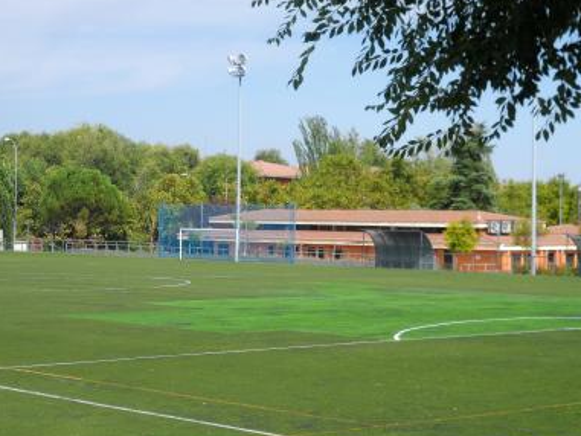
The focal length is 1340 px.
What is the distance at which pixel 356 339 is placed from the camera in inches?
1467

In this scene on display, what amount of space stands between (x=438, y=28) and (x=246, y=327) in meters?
29.5

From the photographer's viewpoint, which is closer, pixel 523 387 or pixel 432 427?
pixel 432 427

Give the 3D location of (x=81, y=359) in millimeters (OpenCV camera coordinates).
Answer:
(-4913, 3316, 31365)

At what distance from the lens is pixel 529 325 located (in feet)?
142

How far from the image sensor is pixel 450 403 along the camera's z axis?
2488cm

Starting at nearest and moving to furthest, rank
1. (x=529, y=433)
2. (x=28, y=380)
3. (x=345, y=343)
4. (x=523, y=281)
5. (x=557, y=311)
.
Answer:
1. (x=529, y=433)
2. (x=28, y=380)
3. (x=345, y=343)
4. (x=557, y=311)
5. (x=523, y=281)

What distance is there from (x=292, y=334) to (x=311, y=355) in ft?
18.8

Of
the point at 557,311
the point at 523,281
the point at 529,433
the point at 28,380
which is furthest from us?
the point at 523,281

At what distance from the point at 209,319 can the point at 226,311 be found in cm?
347

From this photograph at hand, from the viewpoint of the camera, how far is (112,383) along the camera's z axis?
2699cm

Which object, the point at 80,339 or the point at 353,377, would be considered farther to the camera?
the point at 80,339

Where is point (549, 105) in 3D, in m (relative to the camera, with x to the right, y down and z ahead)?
(2.25, -0.97, 11.75)

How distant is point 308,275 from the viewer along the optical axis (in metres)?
78.8

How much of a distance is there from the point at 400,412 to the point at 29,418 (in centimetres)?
640

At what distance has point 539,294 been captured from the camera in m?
60.8

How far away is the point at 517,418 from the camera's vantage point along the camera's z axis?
23.1 meters

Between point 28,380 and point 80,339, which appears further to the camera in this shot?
point 80,339

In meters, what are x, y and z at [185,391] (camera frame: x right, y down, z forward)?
(-2.05, 3.37, 25.99)

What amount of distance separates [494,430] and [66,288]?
41062mm

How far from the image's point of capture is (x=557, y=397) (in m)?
26.0

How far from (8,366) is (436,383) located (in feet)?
31.1

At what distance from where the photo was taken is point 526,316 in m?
47.1
